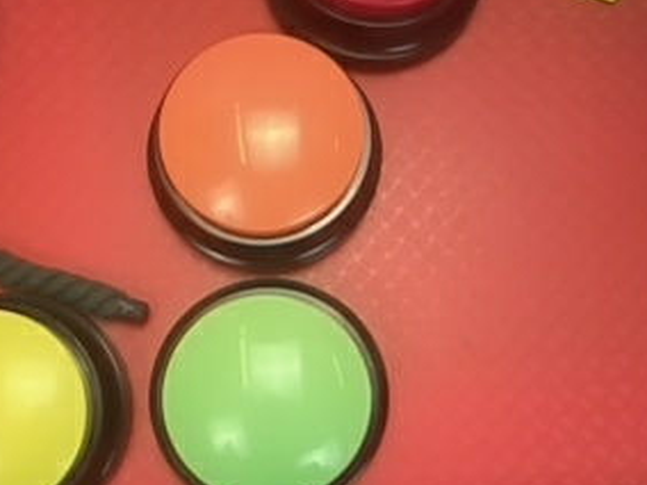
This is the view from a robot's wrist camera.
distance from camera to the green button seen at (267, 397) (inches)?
around 9.6 inches
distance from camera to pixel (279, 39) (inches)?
around 10.7 inches
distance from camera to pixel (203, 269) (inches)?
around 11.3 inches
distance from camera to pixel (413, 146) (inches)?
around 11.8 inches
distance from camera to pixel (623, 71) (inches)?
around 12.3 inches
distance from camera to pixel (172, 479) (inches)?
around 10.8 inches
